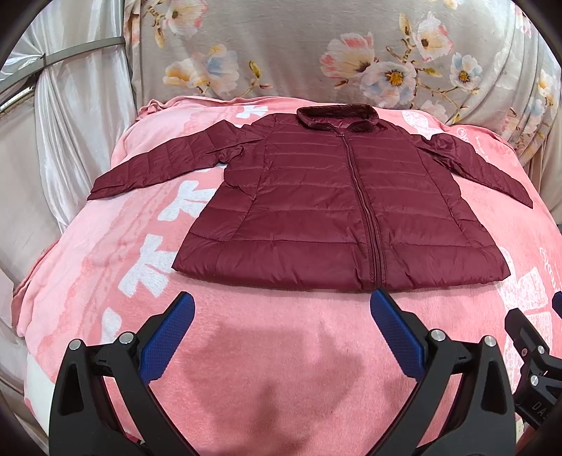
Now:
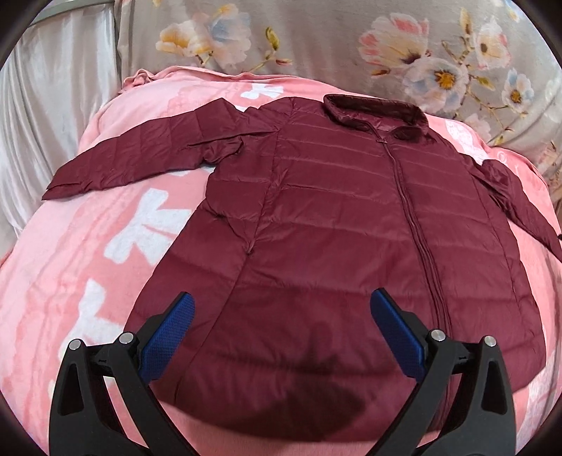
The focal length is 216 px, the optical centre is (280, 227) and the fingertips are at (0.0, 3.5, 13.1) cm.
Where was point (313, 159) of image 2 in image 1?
[290, 152]
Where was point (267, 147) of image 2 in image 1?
[259, 149]
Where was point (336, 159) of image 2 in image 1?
[306, 151]
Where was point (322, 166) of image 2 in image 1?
[296, 155]
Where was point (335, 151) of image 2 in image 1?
[306, 146]
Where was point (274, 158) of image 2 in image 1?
[264, 155]
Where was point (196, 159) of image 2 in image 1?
[214, 161]
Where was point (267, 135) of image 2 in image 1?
[258, 142]
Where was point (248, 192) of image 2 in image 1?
[250, 174]
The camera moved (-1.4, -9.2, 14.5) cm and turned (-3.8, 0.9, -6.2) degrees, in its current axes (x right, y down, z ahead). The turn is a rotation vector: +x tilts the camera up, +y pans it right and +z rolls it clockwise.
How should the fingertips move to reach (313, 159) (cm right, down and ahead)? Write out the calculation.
In image 1: (290, 152)
Lens distortion: too large to triangulate
Depth ≈ 28.3 cm
Right of the camera ≈ 4.5 cm
Down from the camera ≈ -9.3 cm
Offset = (right, down, depth) - fingertips = (4.5, -9.3, 28.3) - (0.0, 3.5, 13.1) = (4.5, -12.8, 15.2) cm
If I closed now, would that point be between the fingertips? no
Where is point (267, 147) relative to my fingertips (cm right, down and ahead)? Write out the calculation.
In image 1: (259, 149)
Lens distortion: too large to triangulate
Depth ≈ 30.1 cm
Right of the camera ≈ -2.0 cm
Down from the camera ≈ -11.8 cm
Offset = (right, down, depth) - fingertips = (-2.0, -11.8, 30.1) - (0.0, 3.5, 13.1) = (-2.0, -15.3, 17.0) cm
If I closed now, would that point be between the fingertips? no
